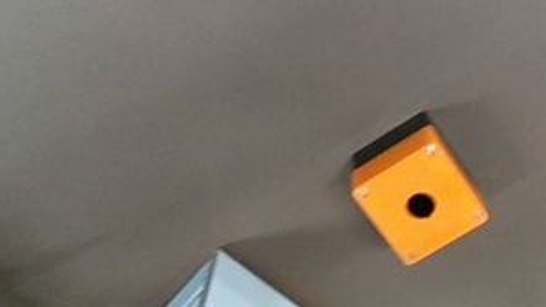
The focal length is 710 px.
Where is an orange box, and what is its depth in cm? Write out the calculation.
Position in the image: (417, 192)
Endpoints: (372, 219), (457, 163)
Apparent size = √((457 − 372)² + (219 − 163)²) = 102 px
Actual size ≈ 7.5 cm
Depth = focal length × actual size / apparent size = 710 × 7.5 / 102 = 52.2 cm
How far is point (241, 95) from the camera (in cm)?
55.2
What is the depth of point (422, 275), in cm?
60.8
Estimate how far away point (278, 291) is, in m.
0.608
